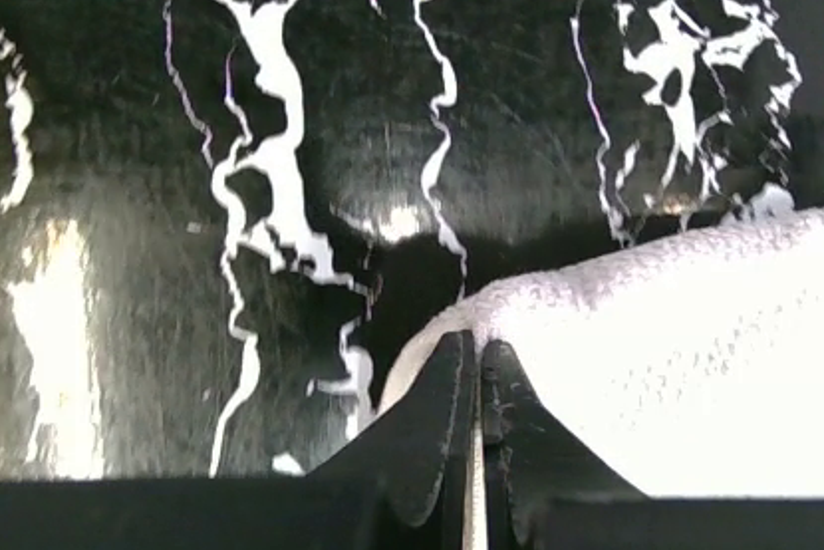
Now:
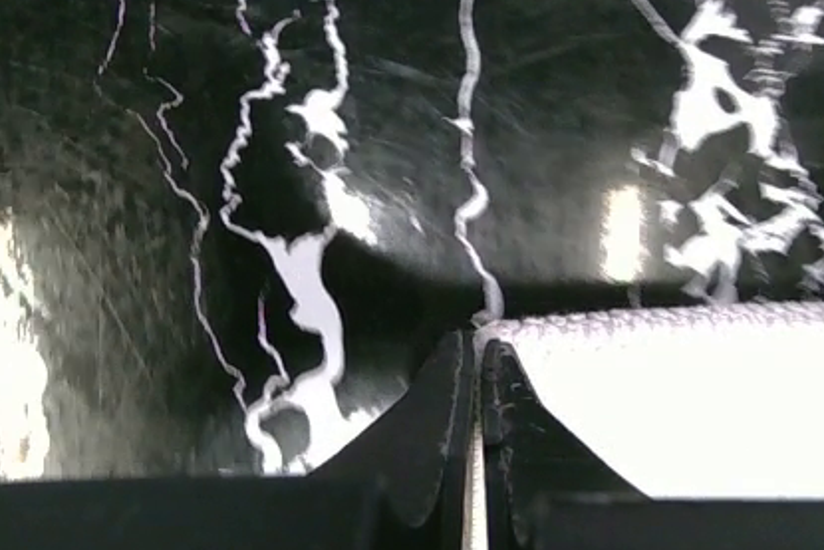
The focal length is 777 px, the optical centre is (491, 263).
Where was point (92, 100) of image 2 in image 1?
out of view
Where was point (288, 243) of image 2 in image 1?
[253, 8]
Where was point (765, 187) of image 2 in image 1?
[721, 0]
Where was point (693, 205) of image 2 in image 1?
[648, 10]
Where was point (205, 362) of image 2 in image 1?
[175, 115]
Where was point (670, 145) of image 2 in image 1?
out of view
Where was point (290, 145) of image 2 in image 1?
out of view
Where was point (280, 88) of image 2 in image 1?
out of view
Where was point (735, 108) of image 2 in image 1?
out of view
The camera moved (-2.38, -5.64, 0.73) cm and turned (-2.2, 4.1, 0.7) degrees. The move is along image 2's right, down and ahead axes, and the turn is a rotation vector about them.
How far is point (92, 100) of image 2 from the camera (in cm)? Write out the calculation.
Same point in image 1: out of view, so can't triangulate
Estimated depth ≈ 13.5 cm
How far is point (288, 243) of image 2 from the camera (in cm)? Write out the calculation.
Same point in image 1: (253, 8)
Lens distortion: small
With the camera's turn undone = (253, 8) rotated by (2.2, -4.1, -0.7) degrees = (184, -29)
Shift in y = -29 − 243 = -272 px
Pixels from centre = -29 − 263 = -292 px
Depth = (focal length × move down − pixels from centre × move ahead) ÷ shift = (777 × (-5.64) − (-292) × 0.73) ÷ (-272) = (-4382.28 − (-213.16)) ÷ (-272) = -4169.12 ÷ (-272) = 15.3 cm
